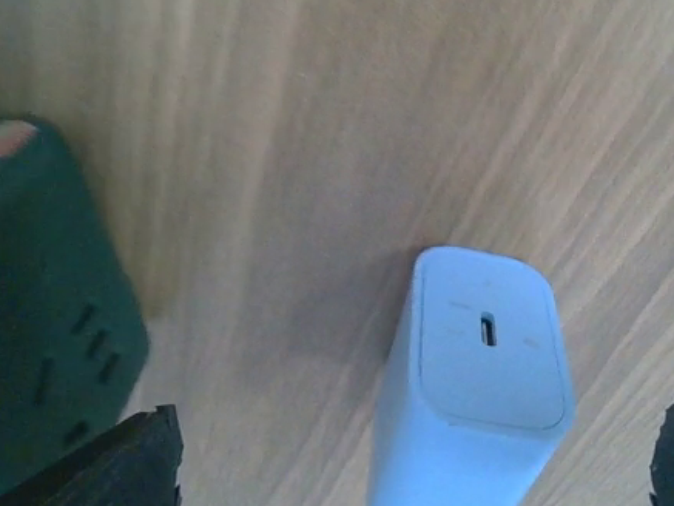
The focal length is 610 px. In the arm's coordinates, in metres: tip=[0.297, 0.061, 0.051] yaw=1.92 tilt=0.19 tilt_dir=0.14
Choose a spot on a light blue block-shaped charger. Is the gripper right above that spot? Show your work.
Light blue block-shaped charger: at (475, 400)
Spot straight below the gripper: (414, 445)
Offset right in the picture ≈ 0.009 m
Offset up in the picture ≈ 0.008 m
Picture right, in the arm's axes = (cos(yaw), sin(yaw)) = (cos(1.92), sin(1.92)) = (-0.342, 0.940)
Picture up, in the arm's axes = (-sin(yaw), cos(yaw)) = (-0.940, -0.342)
Move = offset right * picture right + offset up * picture up = 0.009 * (-0.342, 0.940) + 0.008 * (-0.940, -0.342) = (-0.011, 0.006) m
Goal = tip + move = (0.297, 0.061) + (-0.011, 0.006) = (0.286, 0.067) m
Distance to move = sqrt((-0.011)^2 + 0.006^2) = 0.013 m
Lined up (within 0.02 m)? 0.013 < 0.02, so yes
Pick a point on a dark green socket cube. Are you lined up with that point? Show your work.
Dark green socket cube: at (33, 338)
Spot straight below the gripper: (414, 445)
Offset right in the picture ≈ -0.059 m
Offset up in the picture ≈ 0.017 m
Picture right, in the arm's axes = (cos(yaw), sin(yaw)) = (cos(1.92), sin(1.92)) = (-0.342, 0.940)
Picture up, in the arm's axes = (-sin(yaw), cos(yaw)) = (-0.940, -0.342)
Move = offset right * picture right + offset up * picture up = -0.059 * (-0.342, 0.940) + 0.017 * (-0.940, -0.342) = (0.004, -0.061) m
Goal = tip + move = (0.297, 0.061) + (0.004, -0.061) = (0.301, 0.000) m
Distance to move = sqrt(0.004^2 + (-0.061)^2) = 0.061 m
Lined up (within 0.02 m)? 0.061 >= 0.02, so no
